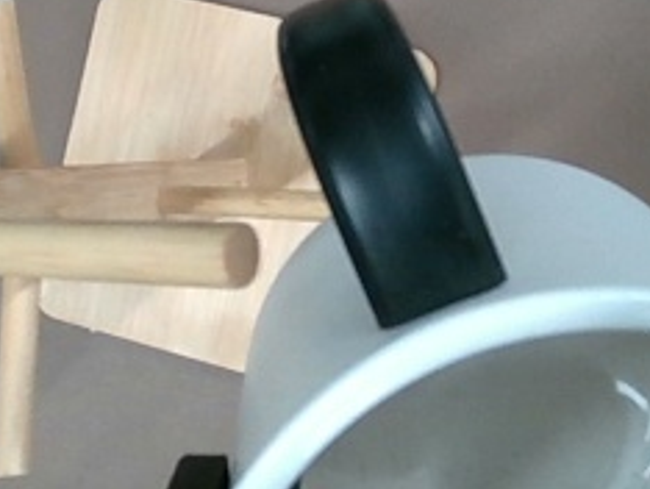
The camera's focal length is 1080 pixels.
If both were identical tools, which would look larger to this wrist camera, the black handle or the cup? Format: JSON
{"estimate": "the black handle"}

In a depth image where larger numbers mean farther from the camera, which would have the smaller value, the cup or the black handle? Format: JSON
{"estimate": "the black handle"}

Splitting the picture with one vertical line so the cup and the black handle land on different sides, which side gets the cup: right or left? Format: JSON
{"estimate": "right"}

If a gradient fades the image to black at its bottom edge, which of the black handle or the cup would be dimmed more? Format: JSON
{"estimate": "the cup"}

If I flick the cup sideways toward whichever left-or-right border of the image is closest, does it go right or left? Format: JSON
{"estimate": "right"}

